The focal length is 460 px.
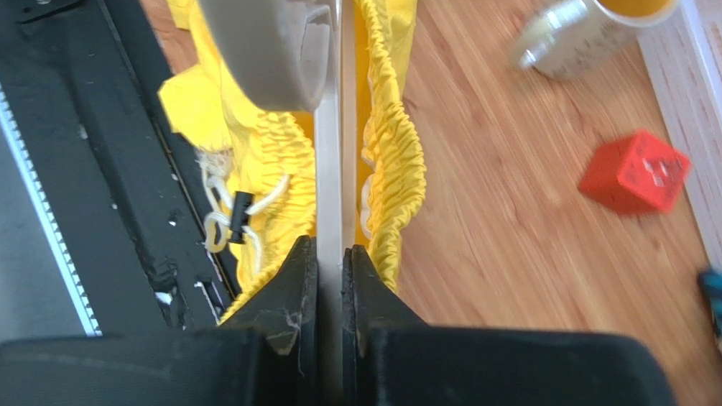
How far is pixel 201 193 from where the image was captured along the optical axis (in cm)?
44.6

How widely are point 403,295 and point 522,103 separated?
0.782ft

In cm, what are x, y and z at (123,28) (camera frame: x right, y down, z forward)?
(-24.4, -17.9, 45.8)

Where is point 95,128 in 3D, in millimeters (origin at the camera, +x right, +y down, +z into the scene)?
(-257, -72, 432)

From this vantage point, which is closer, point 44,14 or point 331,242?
point 331,242

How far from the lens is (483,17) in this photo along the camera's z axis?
1.662 feet

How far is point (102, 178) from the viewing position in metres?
0.42

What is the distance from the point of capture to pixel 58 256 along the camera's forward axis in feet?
1.34

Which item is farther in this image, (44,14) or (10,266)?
(44,14)

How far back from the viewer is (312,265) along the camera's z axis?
0.377ft

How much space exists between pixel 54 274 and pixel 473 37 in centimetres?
47.8

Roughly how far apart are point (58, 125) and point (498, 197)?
438 mm

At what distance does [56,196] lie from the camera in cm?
41.7

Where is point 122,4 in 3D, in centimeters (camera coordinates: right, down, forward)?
(-24.7, -20.5, 46.1)

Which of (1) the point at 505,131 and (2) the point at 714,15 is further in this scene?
(2) the point at 714,15

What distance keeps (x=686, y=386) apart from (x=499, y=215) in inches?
9.73

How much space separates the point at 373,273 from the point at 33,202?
433 mm

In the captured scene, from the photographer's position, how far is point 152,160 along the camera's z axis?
43.6 centimetres

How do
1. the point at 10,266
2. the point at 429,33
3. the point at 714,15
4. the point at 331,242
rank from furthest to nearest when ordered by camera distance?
the point at 714,15 → the point at 429,33 → the point at 10,266 → the point at 331,242

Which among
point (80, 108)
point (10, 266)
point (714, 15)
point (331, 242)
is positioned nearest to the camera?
point (331, 242)

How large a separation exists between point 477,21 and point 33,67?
0.46 m

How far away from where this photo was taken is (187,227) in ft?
1.42

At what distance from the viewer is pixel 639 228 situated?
19.35 inches
